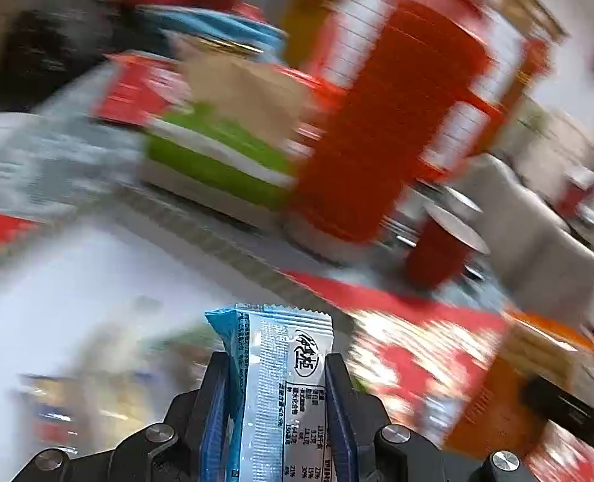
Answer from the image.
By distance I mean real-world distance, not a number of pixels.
1. How far are pixel <456, 236> and pixel <271, 107> from each other? A rough figure will do.
10 inches
2. How far are pixel <221, 45> and pixel <561, 83> from each other? A rough figure will do.
156 inches
3. How far are pixel <500, 374> and pixel <151, 270> from each other? A rough figure will do.
10 inches
4. Given pixel <271, 107> and pixel <561, 83>, return the one closer to the camera.
Pixel <271, 107>
5. Please tell me whether pixel <151, 270> or pixel <221, 45> is farther from the camera.
Pixel <221, 45>
